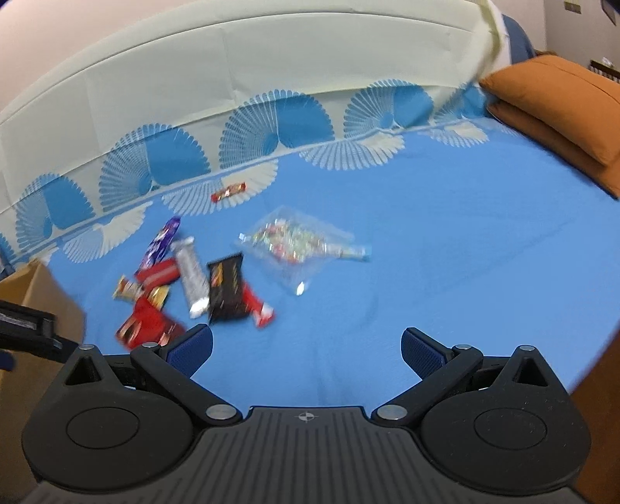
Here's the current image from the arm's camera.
**I want the one farther from the camera, the surface at (243, 183) or the black bar.**
surface at (243, 183)

**At which pixel can you see a candy bag, and how far away, in m?**
(298, 244), 0.421m

